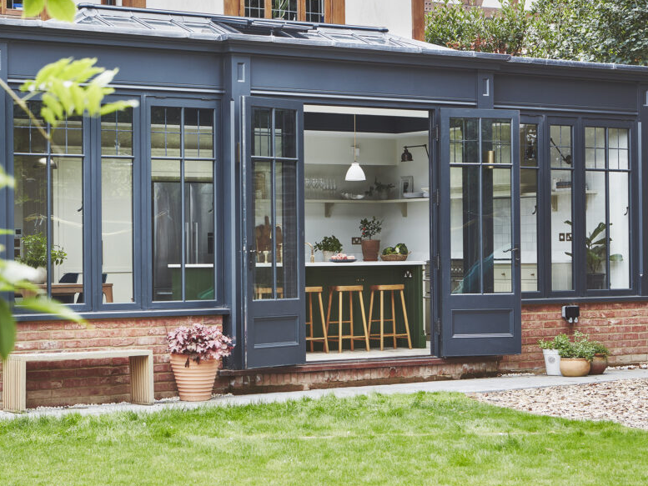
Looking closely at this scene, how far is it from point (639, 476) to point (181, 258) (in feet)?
15.2

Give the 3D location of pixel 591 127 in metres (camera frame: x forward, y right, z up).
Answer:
(10.93, 2.92, 1.27)

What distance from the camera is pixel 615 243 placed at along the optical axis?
430 inches

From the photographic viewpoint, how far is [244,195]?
8992mm

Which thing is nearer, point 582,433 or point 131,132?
point 582,433

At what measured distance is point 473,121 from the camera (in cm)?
1000

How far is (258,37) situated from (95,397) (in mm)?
3500

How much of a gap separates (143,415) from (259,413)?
0.89m

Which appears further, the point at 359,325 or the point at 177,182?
the point at 359,325

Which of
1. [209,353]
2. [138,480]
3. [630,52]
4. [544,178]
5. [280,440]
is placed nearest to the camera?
[138,480]

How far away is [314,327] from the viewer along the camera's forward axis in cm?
1174

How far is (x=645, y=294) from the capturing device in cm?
1101

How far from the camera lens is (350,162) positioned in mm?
13805

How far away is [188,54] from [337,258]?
137 inches

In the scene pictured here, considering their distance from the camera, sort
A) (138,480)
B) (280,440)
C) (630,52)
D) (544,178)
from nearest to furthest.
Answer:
1. (138,480)
2. (280,440)
3. (544,178)
4. (630,52)

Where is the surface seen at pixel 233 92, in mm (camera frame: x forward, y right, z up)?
(9024, -821, 1362)

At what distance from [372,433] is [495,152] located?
4.05 m

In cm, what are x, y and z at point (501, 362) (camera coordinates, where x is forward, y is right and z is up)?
(1036, 183, -123)

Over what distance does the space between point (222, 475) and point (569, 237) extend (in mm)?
6087

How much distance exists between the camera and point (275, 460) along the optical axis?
6.15 metres

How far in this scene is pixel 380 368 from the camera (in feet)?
31.9

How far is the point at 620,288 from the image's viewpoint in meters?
10.9

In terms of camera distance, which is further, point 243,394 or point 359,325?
point 359,325
